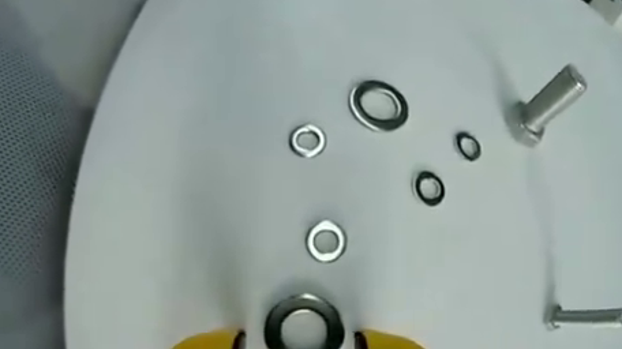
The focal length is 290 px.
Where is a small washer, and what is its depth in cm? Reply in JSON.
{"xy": [310, 130], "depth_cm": 14.6}
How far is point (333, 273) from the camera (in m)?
0.127
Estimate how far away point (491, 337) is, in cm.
11.4
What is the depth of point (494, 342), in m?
0.113
